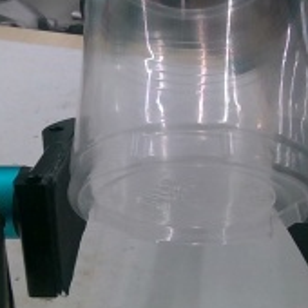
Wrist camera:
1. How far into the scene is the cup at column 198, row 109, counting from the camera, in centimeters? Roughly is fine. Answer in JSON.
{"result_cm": 8}
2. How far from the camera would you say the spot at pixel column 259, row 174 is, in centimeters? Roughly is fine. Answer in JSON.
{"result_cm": 8}
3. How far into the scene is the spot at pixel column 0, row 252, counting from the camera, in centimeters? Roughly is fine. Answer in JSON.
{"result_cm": 6}
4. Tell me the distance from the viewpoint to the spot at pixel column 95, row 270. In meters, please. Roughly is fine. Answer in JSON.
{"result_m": 0.24}
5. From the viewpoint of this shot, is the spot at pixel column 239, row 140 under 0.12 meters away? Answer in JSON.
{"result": true}
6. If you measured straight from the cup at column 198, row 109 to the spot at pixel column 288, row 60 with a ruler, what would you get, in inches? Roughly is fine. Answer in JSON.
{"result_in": 1}
